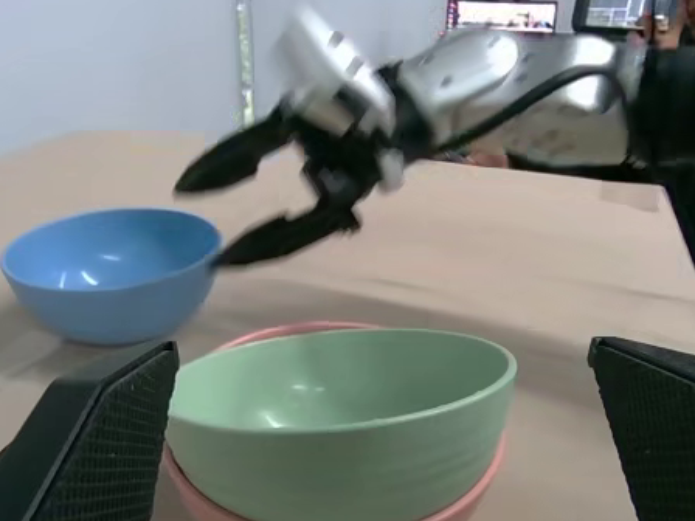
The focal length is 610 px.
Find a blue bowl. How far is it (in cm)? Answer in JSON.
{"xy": [127, 289], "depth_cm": 34.4}
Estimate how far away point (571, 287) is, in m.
0.462
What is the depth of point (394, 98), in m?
0.304
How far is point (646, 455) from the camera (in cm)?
8.5
